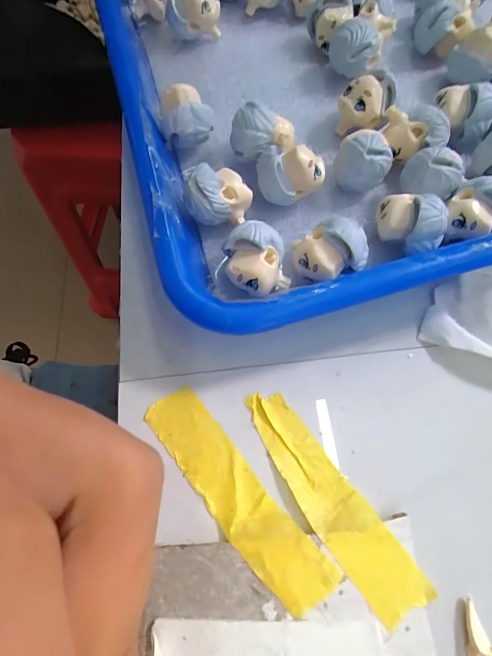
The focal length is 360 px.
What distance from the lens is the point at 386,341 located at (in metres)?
0.151

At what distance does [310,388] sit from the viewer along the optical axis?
0.145 m

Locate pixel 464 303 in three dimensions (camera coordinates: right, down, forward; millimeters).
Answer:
(90, -10, 151)

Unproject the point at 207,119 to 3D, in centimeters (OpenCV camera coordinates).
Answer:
(-1.7, -9.1, 15.8)

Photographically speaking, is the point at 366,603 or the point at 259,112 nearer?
the point at 366,603

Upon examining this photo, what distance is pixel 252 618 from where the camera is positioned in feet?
0.375

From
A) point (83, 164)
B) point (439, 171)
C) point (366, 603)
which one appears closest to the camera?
point (366, 603)

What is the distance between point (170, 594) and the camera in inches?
4.64

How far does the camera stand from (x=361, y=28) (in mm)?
171

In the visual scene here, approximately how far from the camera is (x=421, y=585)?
11.8cm

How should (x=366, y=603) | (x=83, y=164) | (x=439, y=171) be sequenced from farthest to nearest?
(x=83, y=164) → (x=439, y=171) → (x=366, y=603)

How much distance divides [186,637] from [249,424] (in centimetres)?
6.7

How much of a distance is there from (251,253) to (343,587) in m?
0.115

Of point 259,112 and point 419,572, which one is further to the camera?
point 259,112

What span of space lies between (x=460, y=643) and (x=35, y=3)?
2.613 ft

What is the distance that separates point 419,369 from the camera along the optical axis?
0.147m

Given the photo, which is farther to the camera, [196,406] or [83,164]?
[83,164]

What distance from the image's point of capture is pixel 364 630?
0.368ft

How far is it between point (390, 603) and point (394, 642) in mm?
10

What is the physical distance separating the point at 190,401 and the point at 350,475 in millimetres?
65

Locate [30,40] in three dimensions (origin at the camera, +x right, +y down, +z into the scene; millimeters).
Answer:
(-296, -395, 500)

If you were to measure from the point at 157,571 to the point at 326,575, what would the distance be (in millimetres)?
55

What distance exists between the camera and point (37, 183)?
0.617 metres
